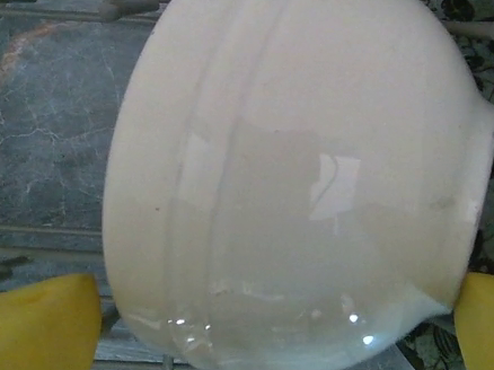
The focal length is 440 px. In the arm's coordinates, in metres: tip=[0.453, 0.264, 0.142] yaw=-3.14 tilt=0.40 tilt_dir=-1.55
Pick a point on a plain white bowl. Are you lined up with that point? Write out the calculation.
Plain white bowl: pixel (293, 168)
Going straight down, the gripper lands at: (277, 296)
Offset right in the image ~ 0.003 m
Offset up in the image ~ 0.030 m
Image right, in the arm's axes = (cos(yaw), sin(yaw)) = (cos(-3.14), sin(-3.14)) = (-1.000, -0.002)
Image up, in the arm's axes = (-sin(yaw), cos(yaw)) = (0.002, -1.000)
Move = offset right * image right + offset up * image up = 0.003 * (-1.000, -0.002) + 0.030 * (0.002, -1.000) = (-0.003, -0.030) m
Goal = tip + move = (0.453, 0.264) + (-0.003, -0.030) = (0.450, 0.234) m
Distance to move = sqrt((-0.003)**2 + (-0.030)**2) = 0.030 m
Lined up (within 0.02 m)? 0.030 >= 0.02, so no
